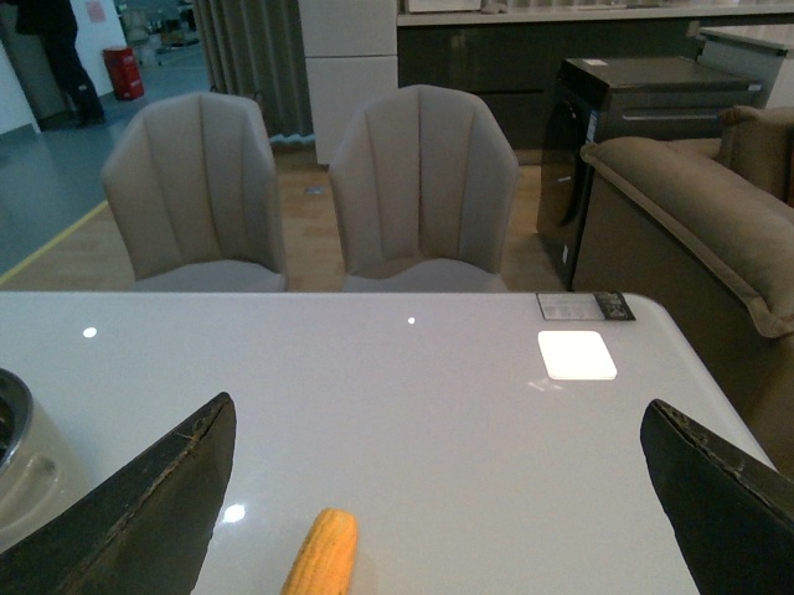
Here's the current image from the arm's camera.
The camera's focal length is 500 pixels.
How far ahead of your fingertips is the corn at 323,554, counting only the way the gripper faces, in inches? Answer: Approx. 6.1 inches
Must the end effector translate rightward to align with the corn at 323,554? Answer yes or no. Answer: No
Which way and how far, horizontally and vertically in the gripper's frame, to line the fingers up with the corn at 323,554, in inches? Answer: Left 2.6 inches and down 11.4 inches
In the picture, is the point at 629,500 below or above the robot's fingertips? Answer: Below
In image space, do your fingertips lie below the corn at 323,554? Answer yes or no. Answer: No
